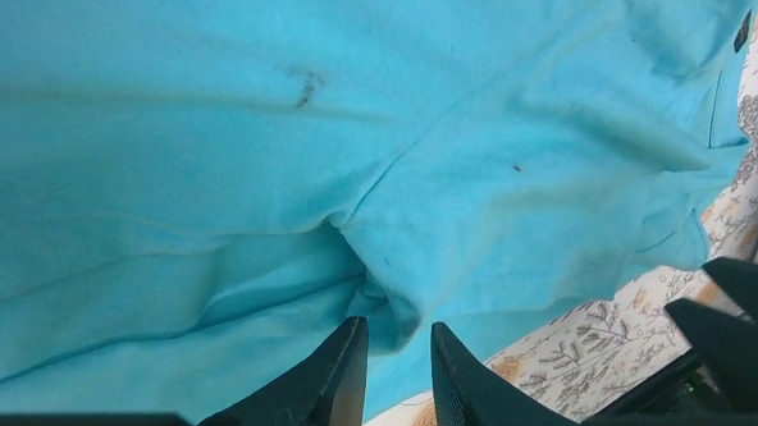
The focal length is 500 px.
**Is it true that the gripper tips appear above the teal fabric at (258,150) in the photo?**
No.

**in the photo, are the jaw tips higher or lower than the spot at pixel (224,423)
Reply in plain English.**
The jaw tips are higher in the photo.

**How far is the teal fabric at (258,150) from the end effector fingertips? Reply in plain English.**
The straight-line distance between the gripper tips and the teal fabric is 6.3 centimetres.

